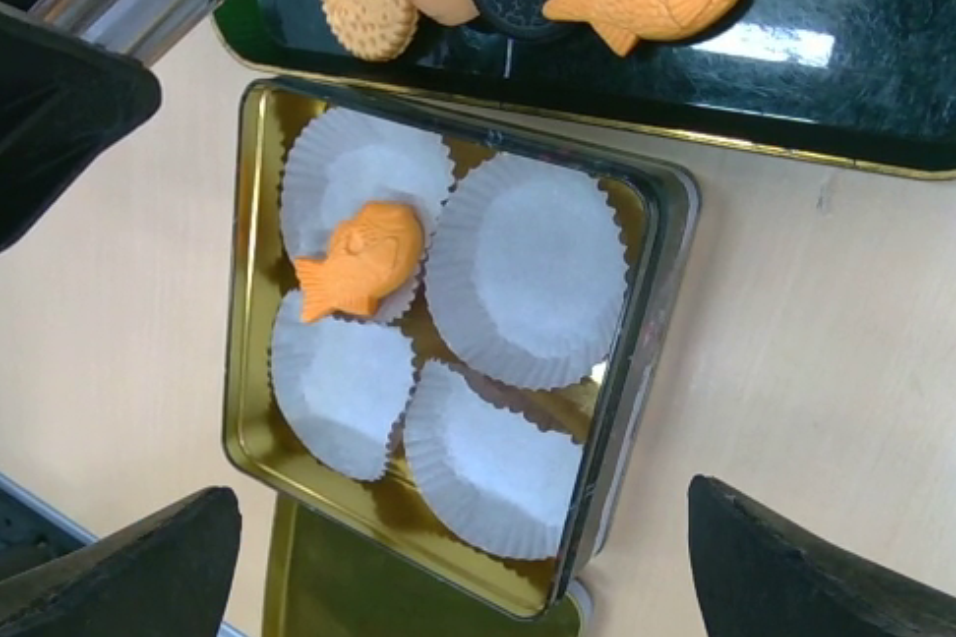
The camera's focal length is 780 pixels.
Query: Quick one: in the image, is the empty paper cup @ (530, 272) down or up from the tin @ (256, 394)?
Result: Up.
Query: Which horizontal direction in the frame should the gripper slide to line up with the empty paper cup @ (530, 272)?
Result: Right.
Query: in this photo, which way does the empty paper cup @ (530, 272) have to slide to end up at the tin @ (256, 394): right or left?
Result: Left.
